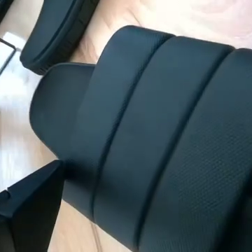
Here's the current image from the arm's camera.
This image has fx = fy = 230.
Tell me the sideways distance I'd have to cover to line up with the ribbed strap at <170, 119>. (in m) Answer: Something like 0.016 metres right.
